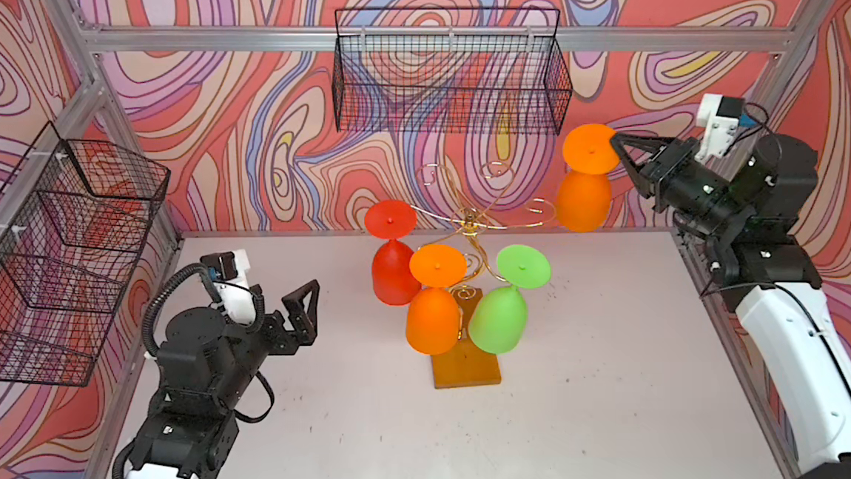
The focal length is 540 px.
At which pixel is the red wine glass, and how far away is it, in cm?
(394, 220), 78.6 cm
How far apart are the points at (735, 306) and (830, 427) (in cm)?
15.6
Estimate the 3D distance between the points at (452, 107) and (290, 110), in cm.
31.6
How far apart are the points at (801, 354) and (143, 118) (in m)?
1.096
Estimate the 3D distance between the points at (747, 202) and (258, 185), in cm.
93.0
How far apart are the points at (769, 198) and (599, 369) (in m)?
0.537
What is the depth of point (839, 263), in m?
0.843
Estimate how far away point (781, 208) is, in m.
0.548
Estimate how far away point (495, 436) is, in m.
0.928
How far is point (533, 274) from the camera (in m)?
0.728
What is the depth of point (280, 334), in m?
0.645
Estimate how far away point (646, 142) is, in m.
0.678
